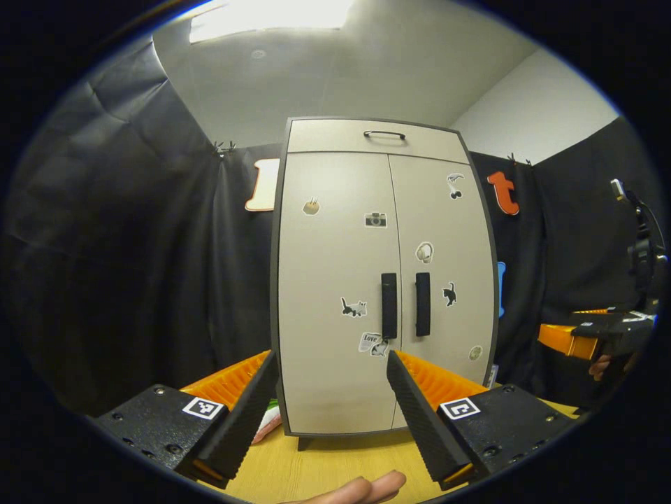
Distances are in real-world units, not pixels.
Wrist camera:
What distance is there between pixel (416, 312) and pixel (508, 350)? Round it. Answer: 77 cm.
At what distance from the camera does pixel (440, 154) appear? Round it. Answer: 50 cm.
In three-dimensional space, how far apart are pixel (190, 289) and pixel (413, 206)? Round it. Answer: 79 cm.
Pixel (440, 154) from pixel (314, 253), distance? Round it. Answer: 45 cm.
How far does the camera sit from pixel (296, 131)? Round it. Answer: 51 cm.
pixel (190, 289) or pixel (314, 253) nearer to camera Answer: Pixel (314, 253).
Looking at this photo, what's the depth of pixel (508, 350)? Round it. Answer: 69 cm.
